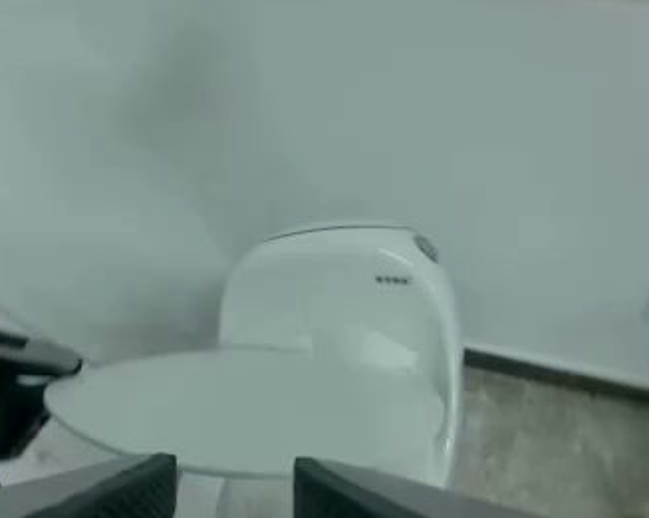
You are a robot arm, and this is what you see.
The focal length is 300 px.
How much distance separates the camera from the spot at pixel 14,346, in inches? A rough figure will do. It's about 6in away.
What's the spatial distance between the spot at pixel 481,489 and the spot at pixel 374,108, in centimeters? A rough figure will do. They're about 86cm apart.
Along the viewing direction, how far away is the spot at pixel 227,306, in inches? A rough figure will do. Its depth is about 21in.
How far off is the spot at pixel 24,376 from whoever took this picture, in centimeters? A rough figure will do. The spot at pixel 24,376 sits about 16cm away.
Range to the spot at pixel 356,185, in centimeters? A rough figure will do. About 69cm.
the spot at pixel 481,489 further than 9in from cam Yes.
